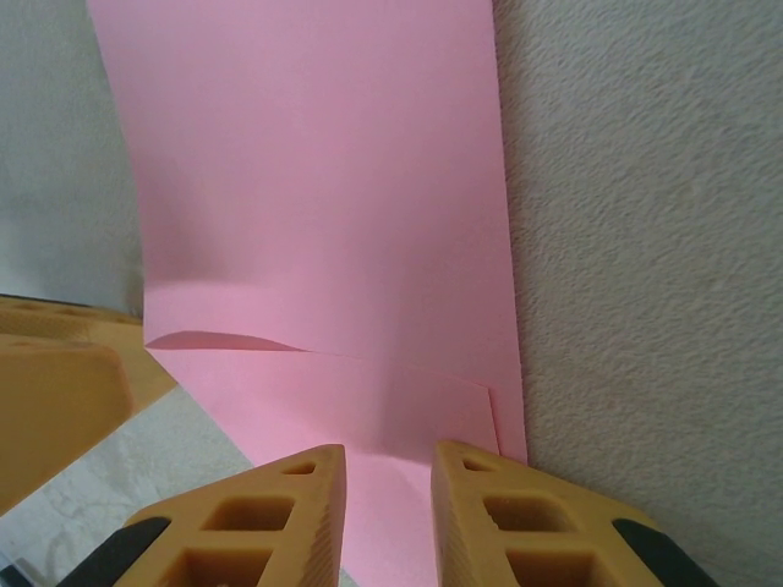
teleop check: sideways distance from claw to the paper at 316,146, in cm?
1.4 cm to the left
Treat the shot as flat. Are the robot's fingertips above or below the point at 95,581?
above
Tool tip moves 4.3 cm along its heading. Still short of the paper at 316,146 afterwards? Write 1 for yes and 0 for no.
0
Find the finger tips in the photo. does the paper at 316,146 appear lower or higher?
higher
